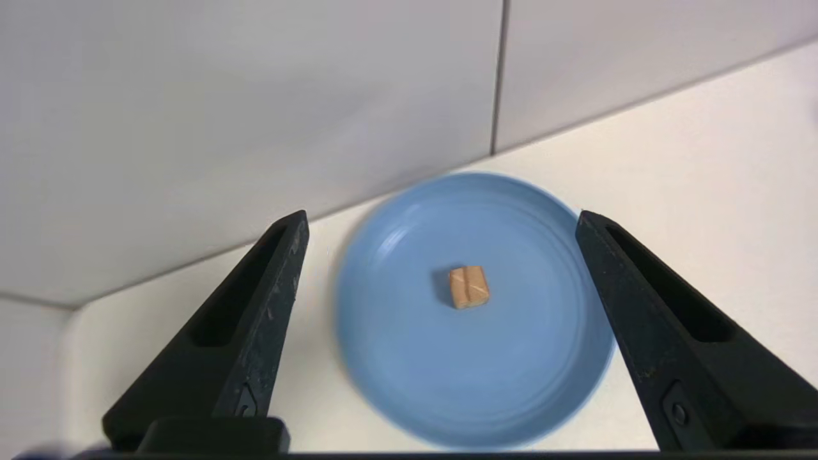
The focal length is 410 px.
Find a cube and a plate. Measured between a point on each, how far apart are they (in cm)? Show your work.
Cube: at (468, 287), depth ≈ 31.1 cm
Plate: at (409, 376), depth ≈ 30.8 cm
Difference in the image plane ≈ 8.0 cm
Depth difference = 31.1 - 30.8 = 0.3 cm
Total distance = √(difference in the image plane² + depth difference²) = √(8.0² + 0.3²) = 8.0 cm
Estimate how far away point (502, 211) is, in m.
0.339
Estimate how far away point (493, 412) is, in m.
0.290
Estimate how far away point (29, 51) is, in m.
0.172
